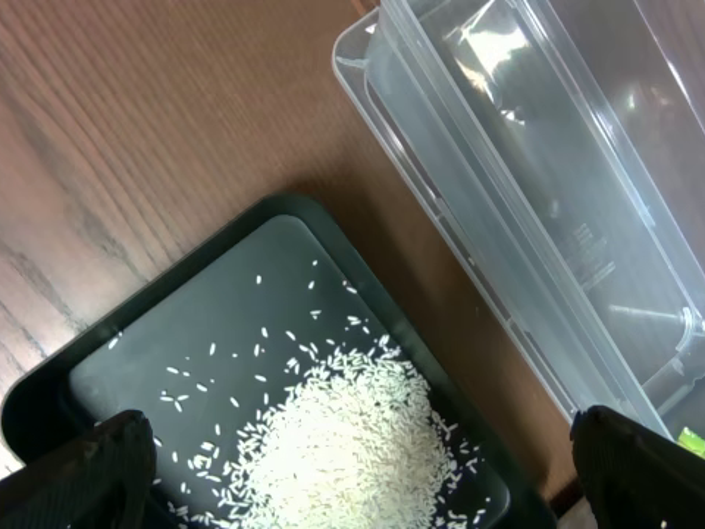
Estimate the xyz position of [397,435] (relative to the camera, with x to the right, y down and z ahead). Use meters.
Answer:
(0.028, 0.107, 0.298)

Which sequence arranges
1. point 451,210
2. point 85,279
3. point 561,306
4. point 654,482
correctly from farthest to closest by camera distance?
point 451,210, point 85,279, point 561,306, point 654,482

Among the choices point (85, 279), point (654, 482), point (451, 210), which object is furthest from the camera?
point (451, 210)

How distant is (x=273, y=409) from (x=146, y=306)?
0.308 ft

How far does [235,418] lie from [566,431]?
8.69 inches

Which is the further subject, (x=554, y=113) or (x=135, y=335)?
(x=554, y=113)

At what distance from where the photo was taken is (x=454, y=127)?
210 millimetres

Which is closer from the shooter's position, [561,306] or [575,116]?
[561,306]

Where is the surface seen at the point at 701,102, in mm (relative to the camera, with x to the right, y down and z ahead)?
(249, -116, 333)

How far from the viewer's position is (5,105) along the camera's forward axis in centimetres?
25.0

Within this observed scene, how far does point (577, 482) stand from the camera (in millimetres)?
327

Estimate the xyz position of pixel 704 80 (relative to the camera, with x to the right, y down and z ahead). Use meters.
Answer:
(0.251, -0.132, 0.333)

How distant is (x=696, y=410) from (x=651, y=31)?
0.890 feet

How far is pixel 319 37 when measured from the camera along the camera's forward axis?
0.278 metres

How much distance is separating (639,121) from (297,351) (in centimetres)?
27.7

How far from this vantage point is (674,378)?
1.101 feet

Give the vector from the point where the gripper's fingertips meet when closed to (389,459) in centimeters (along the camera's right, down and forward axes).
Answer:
(2.3, 8.8, 20.3)

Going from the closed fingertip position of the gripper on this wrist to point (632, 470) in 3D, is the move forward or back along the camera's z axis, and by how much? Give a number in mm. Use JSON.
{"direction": "back", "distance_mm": 19}

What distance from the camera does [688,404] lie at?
338 millimetres

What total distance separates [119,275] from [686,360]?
0.382m

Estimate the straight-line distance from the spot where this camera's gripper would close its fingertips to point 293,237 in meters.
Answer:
0.194

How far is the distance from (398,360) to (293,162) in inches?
5.36

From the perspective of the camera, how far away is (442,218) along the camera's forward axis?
295mm

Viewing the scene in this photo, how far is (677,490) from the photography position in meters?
0.065

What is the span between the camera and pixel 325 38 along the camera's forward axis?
10.99 inches

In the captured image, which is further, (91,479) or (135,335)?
(135,335)

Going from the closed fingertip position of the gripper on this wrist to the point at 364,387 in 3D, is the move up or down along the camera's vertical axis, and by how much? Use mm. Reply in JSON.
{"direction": "down", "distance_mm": 41}
